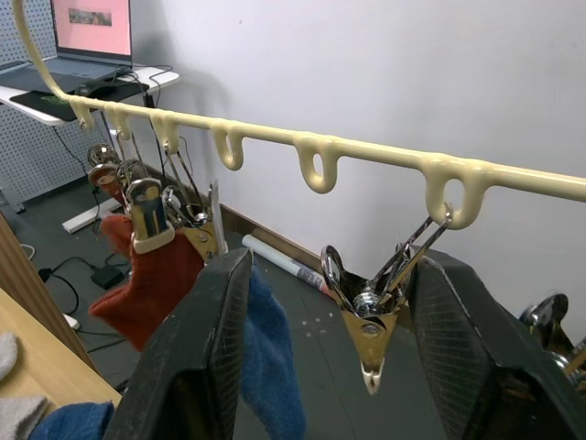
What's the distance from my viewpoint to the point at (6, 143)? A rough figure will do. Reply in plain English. The z-distance from the camera to the point at (6, 143) is 134 cm.
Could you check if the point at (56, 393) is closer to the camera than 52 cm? Yes
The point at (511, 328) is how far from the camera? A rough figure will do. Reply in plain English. From the lens, the point at (511, 328) is about 6 cm away.
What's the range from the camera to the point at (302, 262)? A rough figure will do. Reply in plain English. The point at (302, 262) appears at a camera distance of 122 cm.
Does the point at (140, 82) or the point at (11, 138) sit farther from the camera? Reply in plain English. Of the point at (140, 82) and the point at (11, 138), the one farther from the camera is the point at (11, 138).
